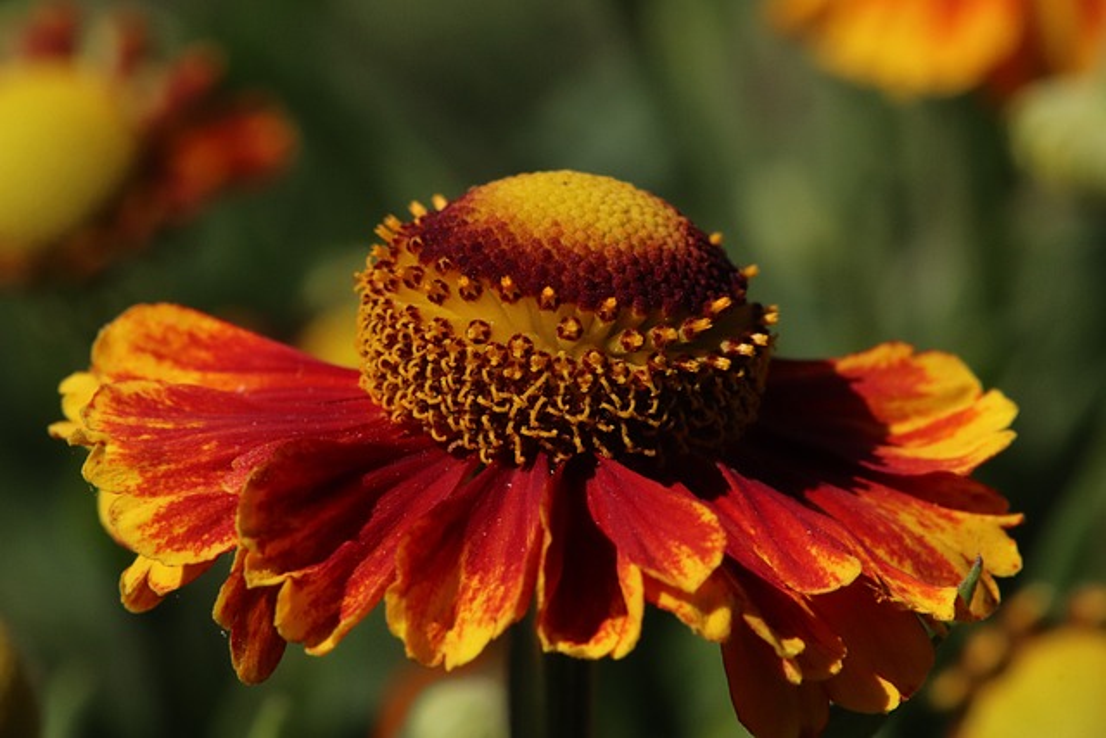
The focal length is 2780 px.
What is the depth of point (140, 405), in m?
0.14
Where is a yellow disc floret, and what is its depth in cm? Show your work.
Position in the image: (562, 324)
Edge pixels: (362, 299), (769, 348)
Size in the image = sqrt((769 - 362)^2 + (348 - 299)^2) = 410 px
Real size: about 2.0 cm
Depth = focal length * real size / size in the image = 2780 * 2.0 / 410 = 13.6 cm
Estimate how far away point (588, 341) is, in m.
0.14
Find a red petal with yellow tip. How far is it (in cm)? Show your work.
Position in the image: (209, 356)
Edge pixels: (99, 336), (355, 384)
Size in the image = sqrt((355 - 99)^2 + (384 - 336)^2) = 260 px
Real size: about 1.4 cm
Depth = focal length * real size / size in the image = 2780 * 1.4 / 260 = 15.0 cm
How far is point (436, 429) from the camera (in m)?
0.14
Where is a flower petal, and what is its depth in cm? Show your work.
Position in the image: (196, 424)
Edge pixels: (85, 469), (355, 372)
Size in the image = sqrt((355 - 85)^2 + (469 - 372)^2) = 287 px
Real size: about 1.4 cm
Depth = focal length * real size / size in the image = 2780 * 1.4 / 287 = 13.6 cm
